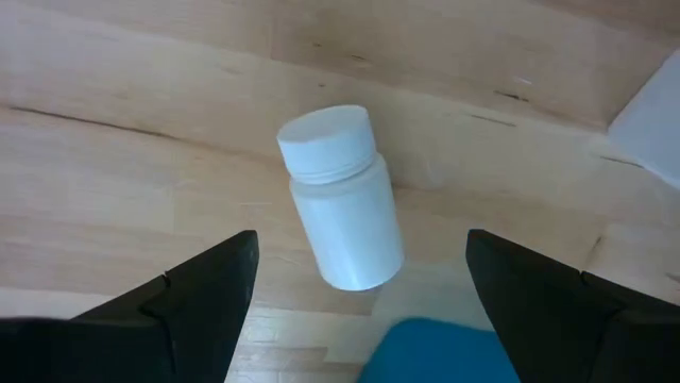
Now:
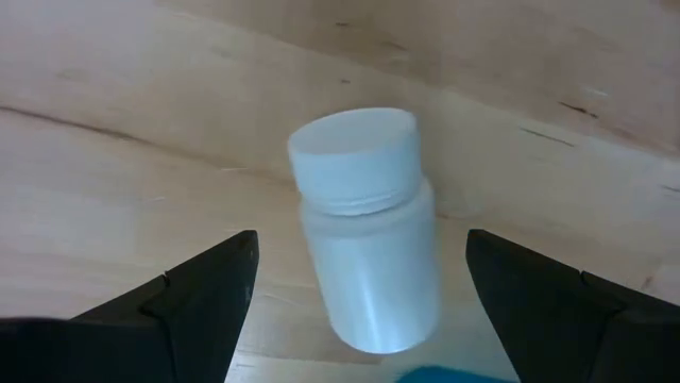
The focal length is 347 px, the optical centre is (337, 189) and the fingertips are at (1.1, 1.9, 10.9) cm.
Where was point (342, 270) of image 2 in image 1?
[322, 225]
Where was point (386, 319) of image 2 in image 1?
[358, 262]
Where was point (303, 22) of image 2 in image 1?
[287, 45]
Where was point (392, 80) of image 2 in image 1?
[358, 82]
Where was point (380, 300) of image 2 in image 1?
[351, 246]
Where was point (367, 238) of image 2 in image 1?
[336, 200]
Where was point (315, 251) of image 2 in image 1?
[302, 213]
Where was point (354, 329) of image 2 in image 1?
[334, 271]
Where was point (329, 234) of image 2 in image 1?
[310, 199]
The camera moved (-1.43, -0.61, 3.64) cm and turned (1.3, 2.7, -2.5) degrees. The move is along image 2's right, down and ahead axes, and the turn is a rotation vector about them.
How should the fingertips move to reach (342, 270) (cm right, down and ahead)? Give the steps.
Match in image 1: (322, 225)
Lens distortion: small
Corrected for the turn = (322, 225) rotated by (-1.3, -2.7, 2.5) degrees = (304, 232)
Parallax in x = 304 - 342 = -38 px
Pixels from centre = 304 - 337 = -33 px
Depth = (focal length × move right - pixels from centre × move ahead) / parallax = (347 × (-1.43) - (-33) × 3.64) / (-38) = (-496.21 - (-120.12)) / (-38) = -376.09 / (-38) = 9.9 cm
Right of the camera = (x - centre x) × depth / focal length = (342 - 337) × 9.9 / 347 = 0.1 cm
Down from the camera = (y - centre y) × depth / focal length = (270 - 189) × 9.9 / 347 = 2.3 cm
From the fingertips = (right, down, depth) - fingertips = (0.1, 2.3, 9.9) - (1.1, 1.9, 10.9) = (-1.0, 0.4, -1.0) cm
Between the fingers? yes
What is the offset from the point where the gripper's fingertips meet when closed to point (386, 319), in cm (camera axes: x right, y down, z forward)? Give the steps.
Match in image 1: (358, 262)
Lens distortion: small
Corrected for the turn = (358, 262) rotated by (-1.3, -2.7, 2.5) degrees = (338, 271)
Parallax in x = 338 - 386 = -48 px
Pixels from centre = 338 - 337 = 1 px
Depth = (focal length × move right - pixels from centre × move ahead) / parallax = (347 × (-1.43) - 1 × 3.64) / (-48) = (-496.21 - 3.64) / (-48) = -499.85 / (-48) = 10.4 cm
Right of the camera = (x - centre x) × depth / focal length = (386 - 337) × 10.4 / 347 = 1.5 cm
Down from the camera = (y - centre y) × depth / focal length = (319 - 189) × 10.4 / 347 = 3.9 cm
From the fingertips = (right, down, depth) - fingertips = (1.5, 3.9, 10.4) - (1.1, 1.9, 10.9) = (0.4, 2.0, -0.5) cm
Between the fingers? maybe
